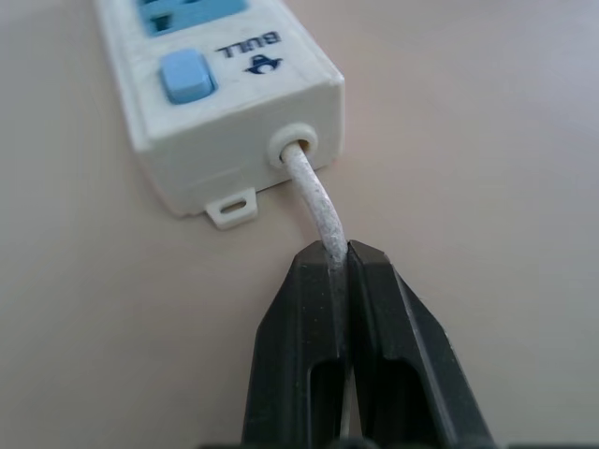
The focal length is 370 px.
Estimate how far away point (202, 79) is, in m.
0.098
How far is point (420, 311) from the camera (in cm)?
6.9
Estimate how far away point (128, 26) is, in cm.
12.4
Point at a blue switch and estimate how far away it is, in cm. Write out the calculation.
Pixel: (184, 76)
Opposite edges: (162, 83), (209, 68)
Size in the image = √((209 - 162)² + (83 - 68)²) = 49 px
Physical size ≈ 1.4 cm
Depth = focal length × physical size / size in the image = 370 × 1.4 / 49 = 10.6 cm
